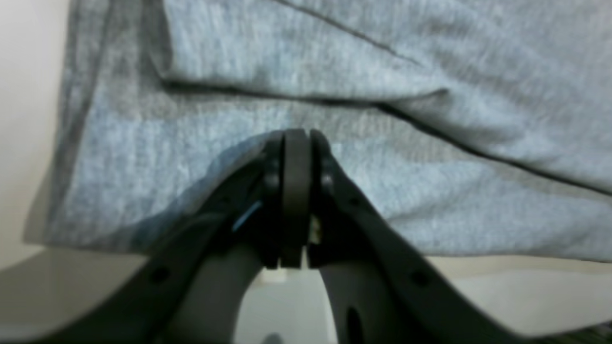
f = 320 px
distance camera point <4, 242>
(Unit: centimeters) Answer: about 9.6 centimeters
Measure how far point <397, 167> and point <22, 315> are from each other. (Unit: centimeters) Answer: about 15.7 centimeters
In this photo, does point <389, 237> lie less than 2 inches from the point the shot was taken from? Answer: nope
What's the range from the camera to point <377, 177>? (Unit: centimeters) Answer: about 15.2 centimeters
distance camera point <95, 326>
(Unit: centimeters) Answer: about 5.0 centimeters
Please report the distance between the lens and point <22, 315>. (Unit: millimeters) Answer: about 102 millimeters
